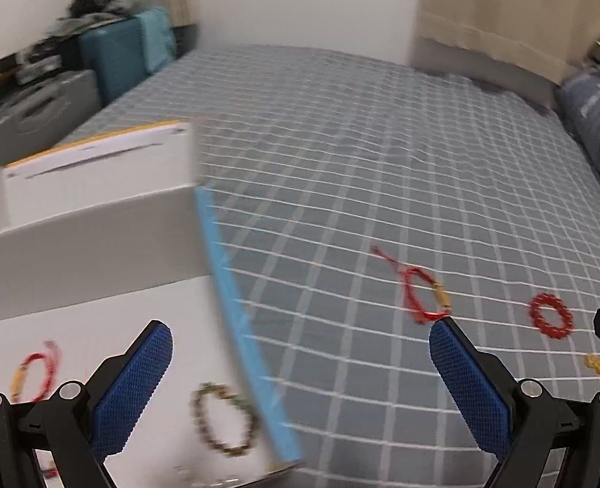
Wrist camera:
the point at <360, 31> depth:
0.930 m
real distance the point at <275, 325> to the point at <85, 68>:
0.986 m
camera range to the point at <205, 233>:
0.230 m
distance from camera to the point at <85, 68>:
0.719 m
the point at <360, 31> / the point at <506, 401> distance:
1.182 m
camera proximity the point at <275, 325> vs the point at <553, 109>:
the point at <275, 325>
